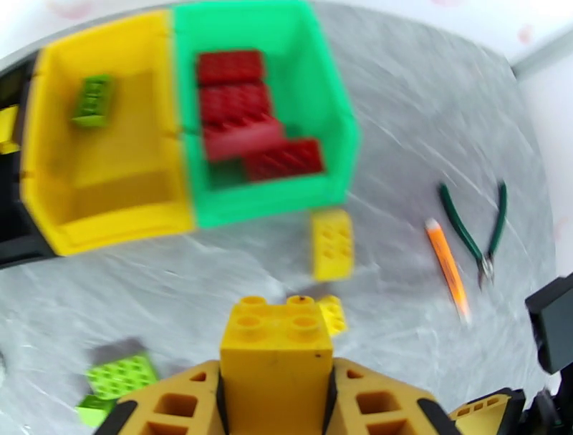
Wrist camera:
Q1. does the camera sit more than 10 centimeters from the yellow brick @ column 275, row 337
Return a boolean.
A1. False

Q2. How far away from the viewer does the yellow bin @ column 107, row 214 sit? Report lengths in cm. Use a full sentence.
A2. The yellow bin @ column 107, row 214 has a depth from the camera of 19.1 centimeters.

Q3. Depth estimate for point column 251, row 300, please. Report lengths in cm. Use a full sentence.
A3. From the look of it, point column 251, row 300 is 9.9 centimeters from the camera.

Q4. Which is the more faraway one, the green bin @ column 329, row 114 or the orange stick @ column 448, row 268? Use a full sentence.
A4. Between the orange stick @ column 448, row 268 and the green bin @ column 329, row 114, the one that lies farther from the camera is the orange stick.

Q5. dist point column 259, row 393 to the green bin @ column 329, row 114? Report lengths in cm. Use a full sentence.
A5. The straight-line distance between point column 259, row 393 and the green bin @ column 329, row 114 is 20.0 centimeters.

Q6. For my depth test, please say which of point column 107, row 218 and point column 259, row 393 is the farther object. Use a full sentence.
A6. Between point column 259, row 393 and point column 107, row 218, the one that lies farther from the camera is point column 107, row 218.

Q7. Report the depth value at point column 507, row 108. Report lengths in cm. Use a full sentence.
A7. The distance between the lens and point column 507, row 108 is 36.3 centimeters.

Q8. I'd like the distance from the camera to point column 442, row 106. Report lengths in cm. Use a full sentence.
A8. The camera is separated from point column 442, row 106 by 32.1 centimeters.

